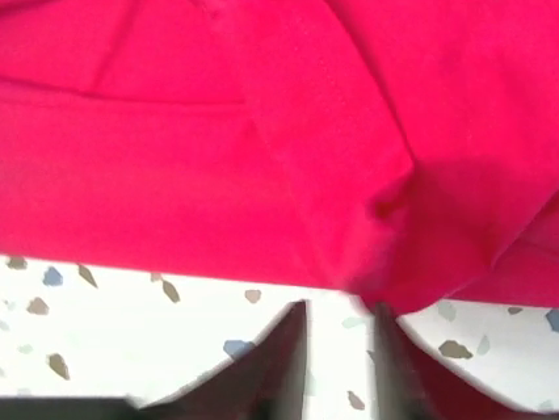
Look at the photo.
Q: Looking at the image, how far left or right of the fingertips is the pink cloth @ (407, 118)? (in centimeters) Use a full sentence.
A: The side offset from the fingertips to the pink cloth @ (407, 118) works out to 2.4 cm right.
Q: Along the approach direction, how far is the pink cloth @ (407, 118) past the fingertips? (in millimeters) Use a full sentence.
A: In the pointing direction, the distance still to close between the jaws and the pink cloth @ (407, 118) is 70 mm.
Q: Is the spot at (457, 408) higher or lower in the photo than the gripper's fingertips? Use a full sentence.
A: In the photo, the spot at (457, 408) appears lower than the gripper's fingertips.
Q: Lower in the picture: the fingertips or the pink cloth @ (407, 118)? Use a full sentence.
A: In the picture, the fingertips appear lower than the pink cloth @ (407, 118).
